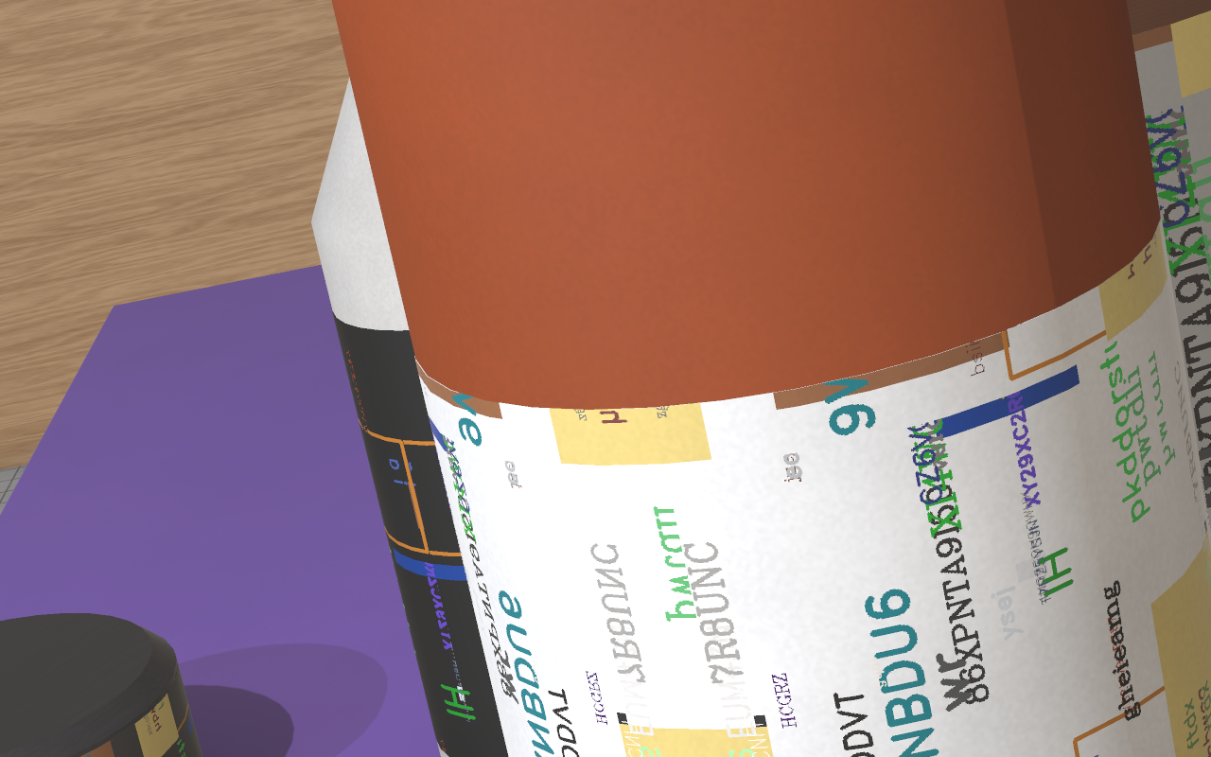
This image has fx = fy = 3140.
The estimated depth of the surface at (1115, 451) from the camera is 13.4 in.
A straight line from the surface at (1115, 451) to the surface at (781, 732) would be 1.9 in long.
From the lens, the surface at (373, 725) is about 26.2 in away.
The surface at (1014, 260) has a depth from the camera of 12.9 in.
In camera coordinates, the surface at (781, 732) has a depth of 13.3 in.
